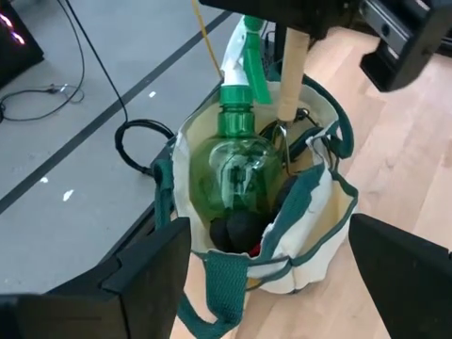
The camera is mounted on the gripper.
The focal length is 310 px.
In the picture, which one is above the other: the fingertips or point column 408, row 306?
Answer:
The fingertips.
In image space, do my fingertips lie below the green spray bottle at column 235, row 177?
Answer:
Yep.
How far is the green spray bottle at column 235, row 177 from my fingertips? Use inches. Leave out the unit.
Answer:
4
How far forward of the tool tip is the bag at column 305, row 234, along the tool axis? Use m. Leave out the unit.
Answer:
0.09
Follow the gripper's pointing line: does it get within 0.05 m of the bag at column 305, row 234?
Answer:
Nope.
